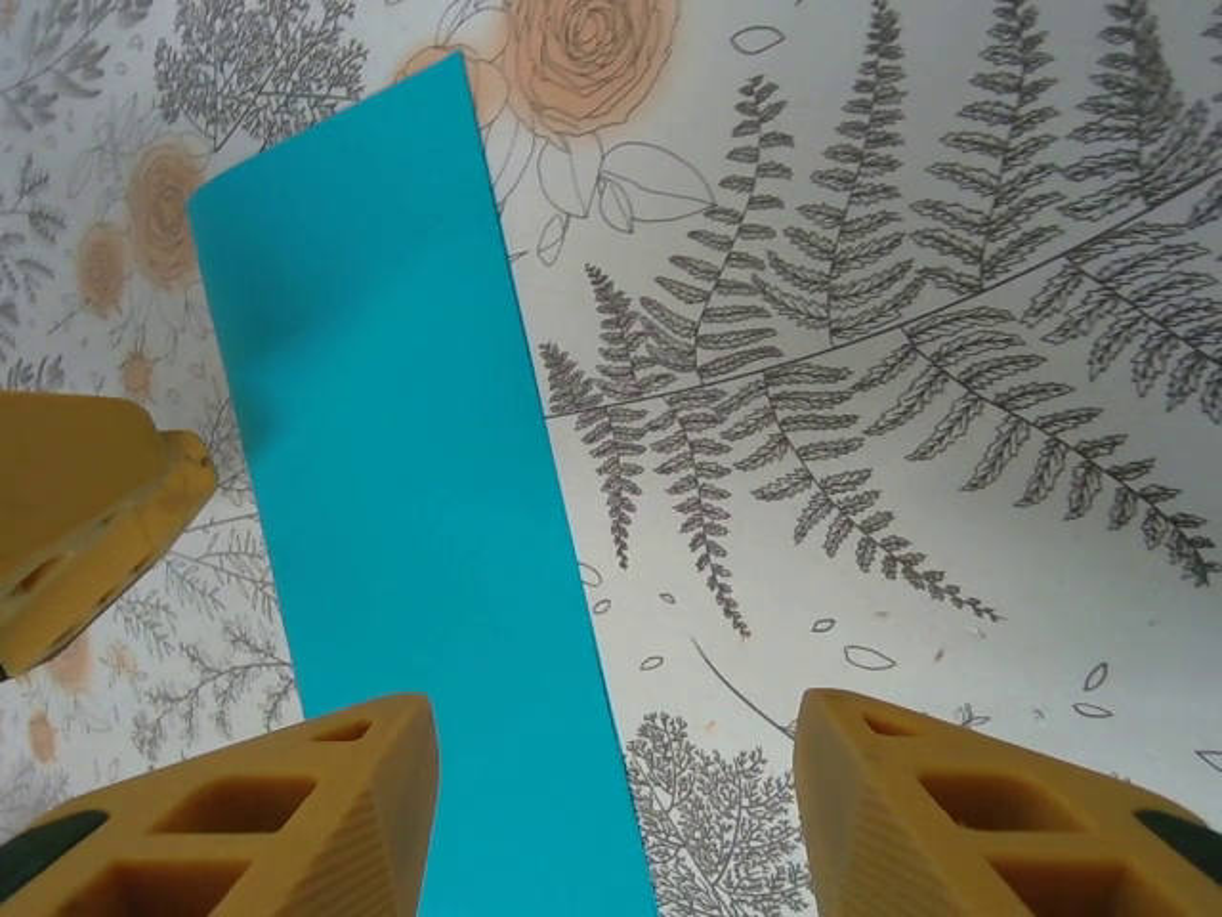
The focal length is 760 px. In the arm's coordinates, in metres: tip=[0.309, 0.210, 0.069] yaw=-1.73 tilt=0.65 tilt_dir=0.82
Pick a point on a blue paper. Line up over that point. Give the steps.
Blue paper: at (358, 281)
Going straight down, the gripper lands at: (773, 611)
Error right in the image: about -0.105 m
Error up in the image: about 0.066 m
Image right, in the arm's axes = (cos(yaw), sin(yaw)) = (cos(-1.73), sin(-1.73)) = (-0.159, -0.987)
Image up, in the arm's axes = (-sin(yaw), cos(yaw)) = (0.987, -0.159)
Move = error right * image right + error up * image up = -0.105 * (-0.159, -0.987) + 0.066 * (0.987, -0.159) = (0.082, 0.093) m
Goal = tip + move = (0.309, 0.210) + (0.082, 0.093) = (0.391, 0.303) m
Distance to move = sqrt(0.082^2 + 0.093^2) = 0.124 m
Lined up to begin with (within 0.02 m)? 0.124 >= 0.02, so no
